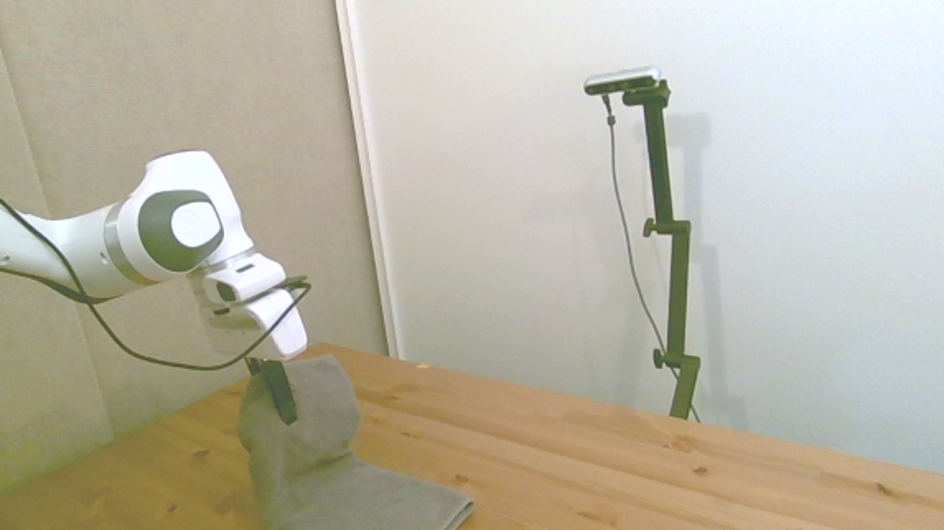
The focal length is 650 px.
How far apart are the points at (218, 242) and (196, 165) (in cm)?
9.3
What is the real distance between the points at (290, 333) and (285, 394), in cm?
12.4
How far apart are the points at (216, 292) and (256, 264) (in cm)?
5.4
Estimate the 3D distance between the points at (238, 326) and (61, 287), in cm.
19.3
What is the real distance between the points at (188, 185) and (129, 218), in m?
0.08
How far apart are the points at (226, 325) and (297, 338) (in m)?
0.13
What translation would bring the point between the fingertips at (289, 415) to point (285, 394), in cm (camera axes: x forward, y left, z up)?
-1.7, 0.1, 3.0
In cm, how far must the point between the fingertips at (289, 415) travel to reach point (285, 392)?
3.7
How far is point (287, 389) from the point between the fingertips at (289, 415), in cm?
4.0
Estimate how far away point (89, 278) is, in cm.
68.2
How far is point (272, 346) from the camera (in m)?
0.73
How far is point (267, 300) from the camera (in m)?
0.72
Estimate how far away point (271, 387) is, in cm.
80.8
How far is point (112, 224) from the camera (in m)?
0.65
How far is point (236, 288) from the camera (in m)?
0.71
